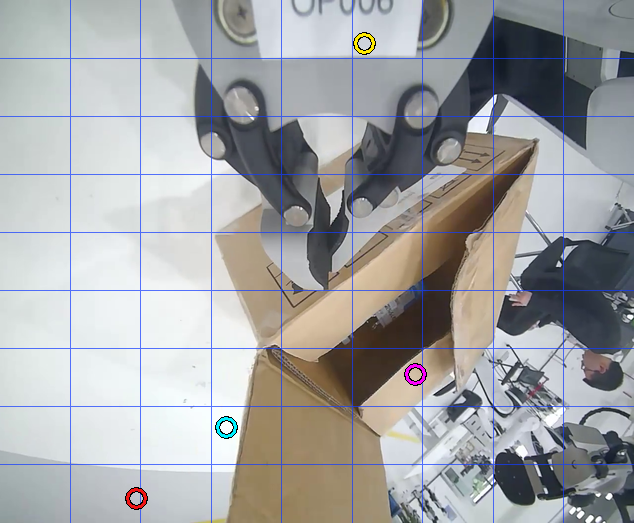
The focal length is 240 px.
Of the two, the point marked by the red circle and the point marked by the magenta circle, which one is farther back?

point marked by the red circle

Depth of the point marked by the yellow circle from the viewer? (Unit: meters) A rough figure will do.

0.05

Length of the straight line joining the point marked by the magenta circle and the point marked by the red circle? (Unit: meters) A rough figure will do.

2.03

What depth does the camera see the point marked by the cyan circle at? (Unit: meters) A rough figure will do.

0.39

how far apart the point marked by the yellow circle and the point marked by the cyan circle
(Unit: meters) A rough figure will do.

0.51

